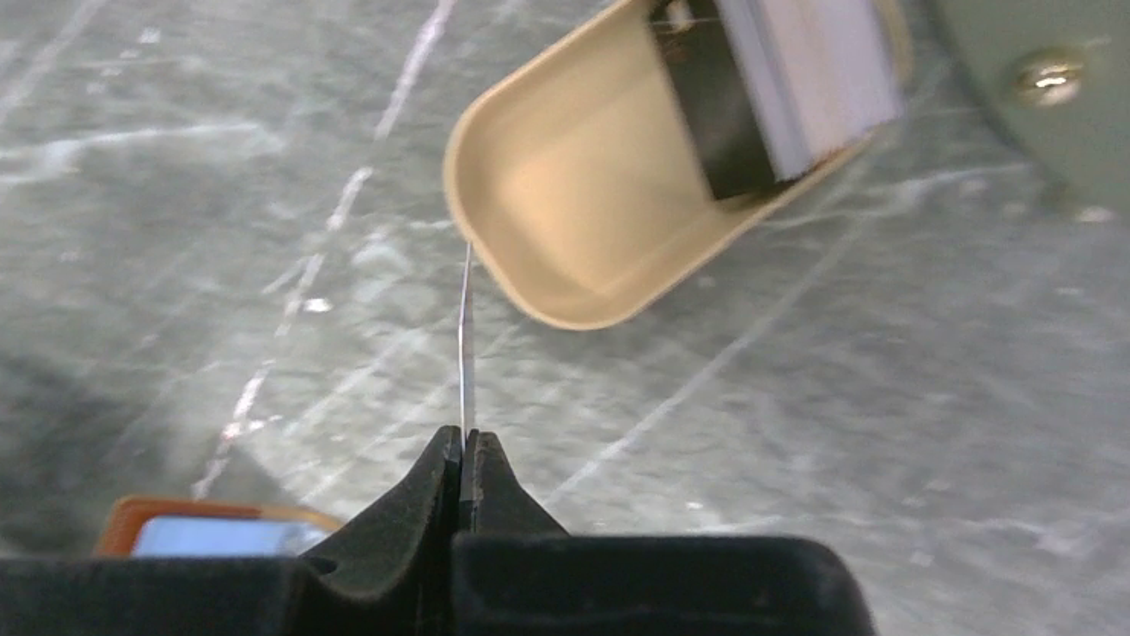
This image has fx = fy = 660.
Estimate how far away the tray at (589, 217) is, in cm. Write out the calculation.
Physical size ≈ 11.2 cm
Edge pixels: (558, 43), (713, 255)
Apparent size = √((713 − 558)² + (255 − 43)²) = 263 px
Depth = focal length × physical size ÷ apparent size = 660 × 11.2 ÷ 263 = 28.1 cm
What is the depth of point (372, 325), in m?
0.297
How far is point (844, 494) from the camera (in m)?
0.333
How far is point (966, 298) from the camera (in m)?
0.326
